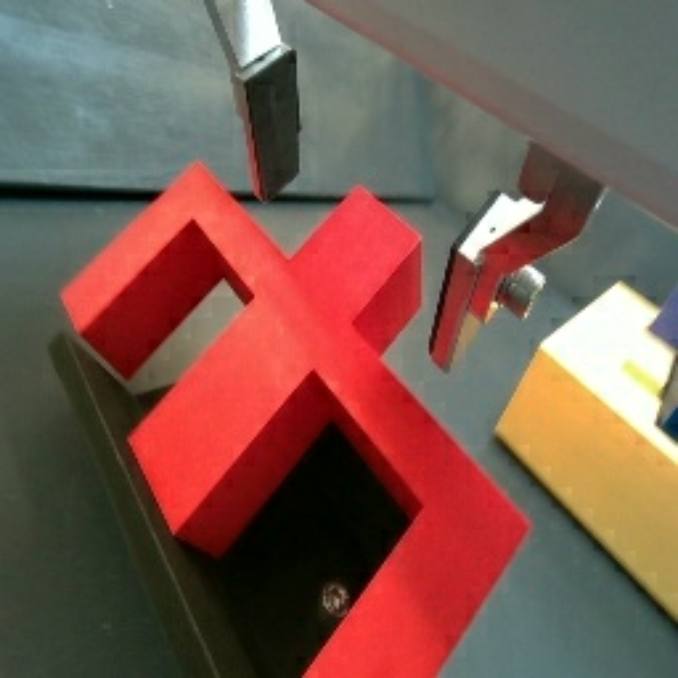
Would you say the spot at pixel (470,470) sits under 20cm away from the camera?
Yep
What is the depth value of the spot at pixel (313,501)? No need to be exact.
17cm
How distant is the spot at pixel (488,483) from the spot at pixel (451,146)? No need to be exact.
51cm
